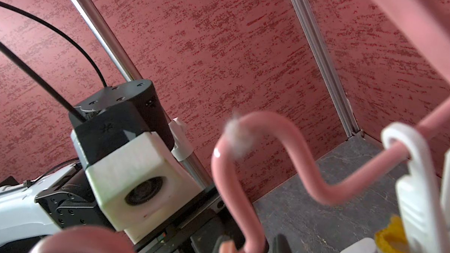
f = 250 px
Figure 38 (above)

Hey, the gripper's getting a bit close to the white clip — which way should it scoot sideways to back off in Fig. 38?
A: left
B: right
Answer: A
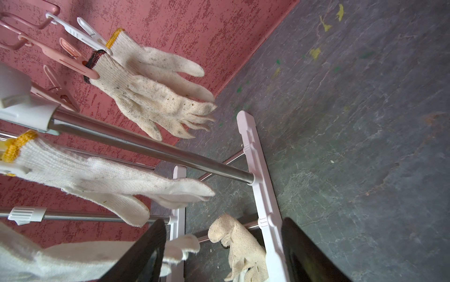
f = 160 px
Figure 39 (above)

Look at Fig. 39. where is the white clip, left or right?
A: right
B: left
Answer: B
